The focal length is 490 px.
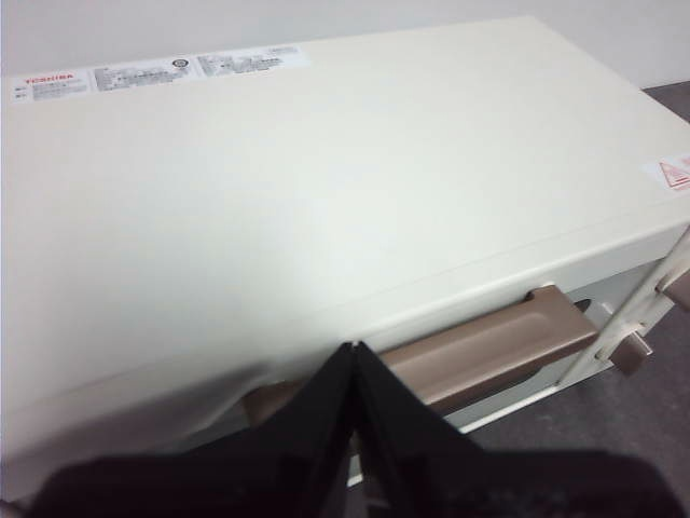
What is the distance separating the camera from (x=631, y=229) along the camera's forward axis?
0.706ft

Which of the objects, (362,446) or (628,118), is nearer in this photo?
(362,446)

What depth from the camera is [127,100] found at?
0.830 feet

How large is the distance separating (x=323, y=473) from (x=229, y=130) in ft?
0.646

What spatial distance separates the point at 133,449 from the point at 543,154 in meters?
0.219

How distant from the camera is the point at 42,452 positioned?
14.2 centimetres

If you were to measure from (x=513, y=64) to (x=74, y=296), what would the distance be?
0.915 ft

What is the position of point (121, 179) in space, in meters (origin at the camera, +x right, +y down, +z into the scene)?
(-0.100, -0.035, 0.212)

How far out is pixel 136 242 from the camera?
0.188 m

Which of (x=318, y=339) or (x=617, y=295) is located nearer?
(x=318, y=339)

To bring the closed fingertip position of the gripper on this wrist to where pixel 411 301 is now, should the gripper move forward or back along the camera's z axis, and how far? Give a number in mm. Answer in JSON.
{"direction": "forward", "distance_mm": 55}

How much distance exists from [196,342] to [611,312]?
0.236 meters

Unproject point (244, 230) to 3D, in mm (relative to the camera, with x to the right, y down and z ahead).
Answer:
(-44, -12, 197)

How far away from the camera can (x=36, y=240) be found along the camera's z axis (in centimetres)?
18.6

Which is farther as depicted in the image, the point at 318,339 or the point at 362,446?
the point at 318,339

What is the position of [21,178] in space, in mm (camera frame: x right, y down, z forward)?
(-141, -34, 208)

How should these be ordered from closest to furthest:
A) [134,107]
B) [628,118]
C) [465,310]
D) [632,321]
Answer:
[465,310]
[134,107]
[628,118]
[632,321]

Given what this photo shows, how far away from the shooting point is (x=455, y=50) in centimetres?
32.0

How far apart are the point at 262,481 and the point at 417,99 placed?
0.830ft

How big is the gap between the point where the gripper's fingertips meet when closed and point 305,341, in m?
0.045

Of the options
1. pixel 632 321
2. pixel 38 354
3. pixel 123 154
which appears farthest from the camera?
pixel 632 321

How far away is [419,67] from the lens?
30.0 cm

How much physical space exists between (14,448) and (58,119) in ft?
0.540

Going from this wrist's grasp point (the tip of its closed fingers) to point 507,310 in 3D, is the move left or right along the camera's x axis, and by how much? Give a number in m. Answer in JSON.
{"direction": "right", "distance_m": 0.059}

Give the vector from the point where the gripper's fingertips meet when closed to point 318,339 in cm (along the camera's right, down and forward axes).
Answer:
(-1.3, -0.3, 4.2)

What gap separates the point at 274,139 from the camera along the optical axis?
9.43 inches

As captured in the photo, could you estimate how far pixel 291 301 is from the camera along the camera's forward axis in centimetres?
17.4
